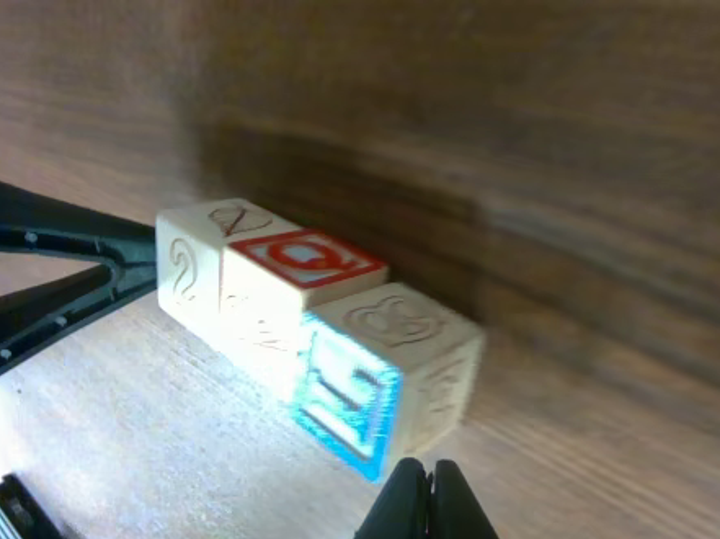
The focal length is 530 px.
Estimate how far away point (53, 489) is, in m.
0.39
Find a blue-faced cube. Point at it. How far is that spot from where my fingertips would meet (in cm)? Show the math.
Where the fingertips would meet: pixel (423, 486), depth: about 9.5 cm
Blue-faced cube: pixel (391, 356), depth: about 10.5 cm
Forward = object depth - fingertip depth = 10.5 - 9.5 = 1.0 cm
Right of the fingertips: about -0.6 cm
Down from the fingertips: about -2.2 cm
Straight-line distance = sqrt(forward^2 + right^2 + down^2) = sqrt(1.0^2 + (-0.6)^2 + (-2.2)^2) = 2.5 cm
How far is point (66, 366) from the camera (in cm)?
30.9
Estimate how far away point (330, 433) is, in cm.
11.7
